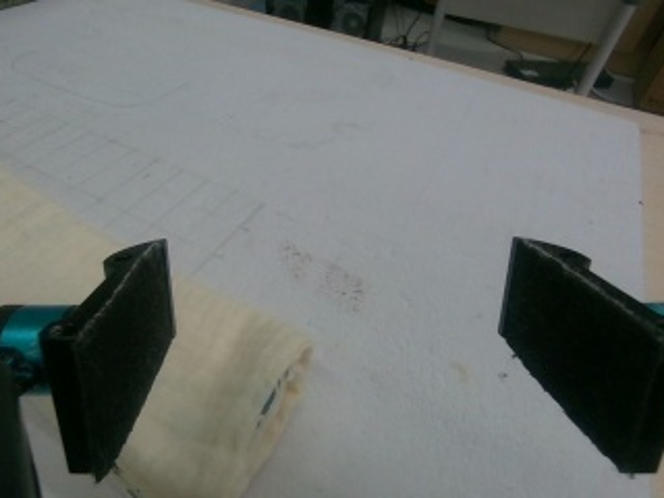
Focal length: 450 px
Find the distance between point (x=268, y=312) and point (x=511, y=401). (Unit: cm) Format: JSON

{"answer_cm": 10.5}

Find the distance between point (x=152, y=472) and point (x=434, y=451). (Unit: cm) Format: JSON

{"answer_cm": 9.7}

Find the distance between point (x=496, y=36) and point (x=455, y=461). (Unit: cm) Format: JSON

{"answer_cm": 269.9}

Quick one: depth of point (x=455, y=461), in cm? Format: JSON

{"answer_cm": 16.5}

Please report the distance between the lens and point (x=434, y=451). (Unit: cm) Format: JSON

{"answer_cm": 16.6}

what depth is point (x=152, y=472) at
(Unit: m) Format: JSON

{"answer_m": 0.128}

